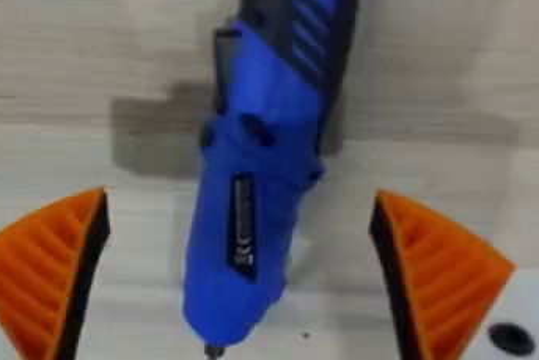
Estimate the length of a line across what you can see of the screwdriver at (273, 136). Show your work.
Real size ≈ 5.0 cm
Endpoints: (208, 122), (321, 147)
Size in pixels = sqrt((321 - 208)^2 + (147 - 122)^2) = 116 px
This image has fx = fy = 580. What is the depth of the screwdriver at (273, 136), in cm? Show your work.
Distance = focal length * real size / size in pixels = 580 * 5.0 / 116 = 25.0 cm
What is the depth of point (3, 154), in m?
0.290
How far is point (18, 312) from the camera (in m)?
0.167
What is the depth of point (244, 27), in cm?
23.1
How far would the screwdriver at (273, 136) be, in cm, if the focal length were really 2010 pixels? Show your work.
Distance = focal length * real size / size in pixels = 2010 * 5.0 / 116 = 86.6 cm
